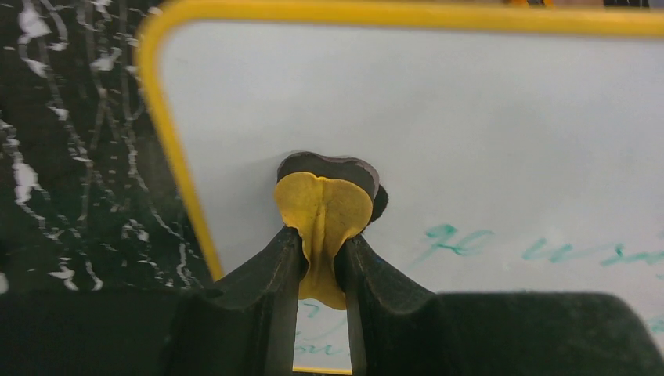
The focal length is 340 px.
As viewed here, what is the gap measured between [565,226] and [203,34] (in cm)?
16.1

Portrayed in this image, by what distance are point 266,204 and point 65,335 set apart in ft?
0.37

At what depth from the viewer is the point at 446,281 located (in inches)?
6.82

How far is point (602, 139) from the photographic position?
4.58 inches

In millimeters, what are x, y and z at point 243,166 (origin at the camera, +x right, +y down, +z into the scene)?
(-33, -10, 133)

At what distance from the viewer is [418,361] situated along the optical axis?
0.146 feet

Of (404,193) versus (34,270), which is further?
(34,270)

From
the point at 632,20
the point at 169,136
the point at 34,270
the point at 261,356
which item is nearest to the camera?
the point at 261,356

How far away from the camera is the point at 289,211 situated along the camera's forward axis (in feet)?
0.39

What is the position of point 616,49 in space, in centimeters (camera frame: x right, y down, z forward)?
(8.4, -4.1, 9.7)

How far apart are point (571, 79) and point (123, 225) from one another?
0.910 feet

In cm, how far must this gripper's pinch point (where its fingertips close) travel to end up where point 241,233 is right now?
3.8

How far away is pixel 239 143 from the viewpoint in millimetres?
127

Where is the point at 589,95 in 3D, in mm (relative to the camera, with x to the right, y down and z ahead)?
(84, -30, 106)

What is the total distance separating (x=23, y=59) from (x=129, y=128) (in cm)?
7.9

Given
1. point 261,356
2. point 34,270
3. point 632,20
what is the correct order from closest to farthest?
1. point 261,356
2. point 632,20
3. point 34,270

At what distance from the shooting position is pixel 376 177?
12.4cm

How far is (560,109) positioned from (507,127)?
1.6cm

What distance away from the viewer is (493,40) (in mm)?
99

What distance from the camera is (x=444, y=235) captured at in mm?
151

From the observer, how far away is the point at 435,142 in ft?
0.40

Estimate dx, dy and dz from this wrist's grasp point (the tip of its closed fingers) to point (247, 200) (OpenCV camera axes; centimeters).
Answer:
(-3.1, -1.4, -0.5)

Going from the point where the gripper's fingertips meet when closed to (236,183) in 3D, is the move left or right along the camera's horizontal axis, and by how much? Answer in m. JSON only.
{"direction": "left", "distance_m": 0.034}

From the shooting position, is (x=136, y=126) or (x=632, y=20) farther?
(x=136, y=126)

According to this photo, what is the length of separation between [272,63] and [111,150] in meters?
0.20

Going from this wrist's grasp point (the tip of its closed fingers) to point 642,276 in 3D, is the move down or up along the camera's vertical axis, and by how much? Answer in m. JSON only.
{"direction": "down", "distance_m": 0.024}
